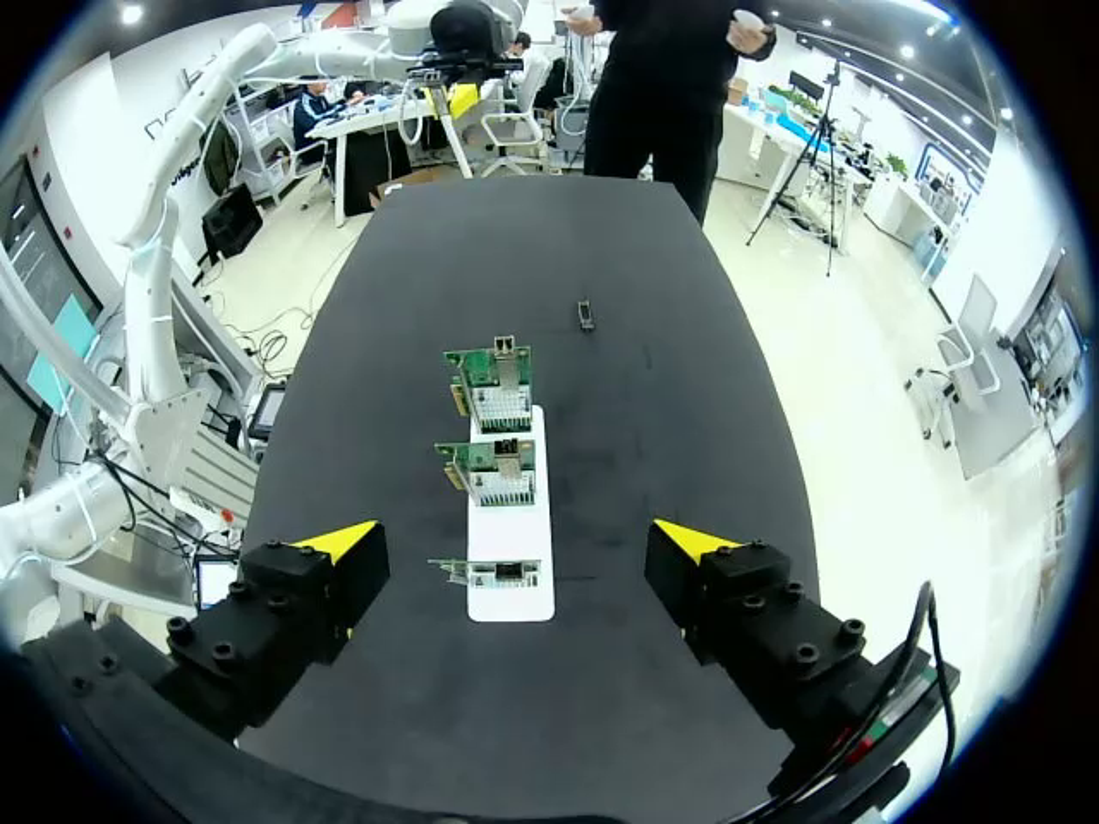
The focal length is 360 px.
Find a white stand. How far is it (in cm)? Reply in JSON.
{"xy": [505, 533], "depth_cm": 33.5}
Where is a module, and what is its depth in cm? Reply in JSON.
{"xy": [490, 387], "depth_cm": 30.3}
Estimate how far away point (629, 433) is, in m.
0.387
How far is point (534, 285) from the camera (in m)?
0.514
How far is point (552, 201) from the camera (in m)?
0.644
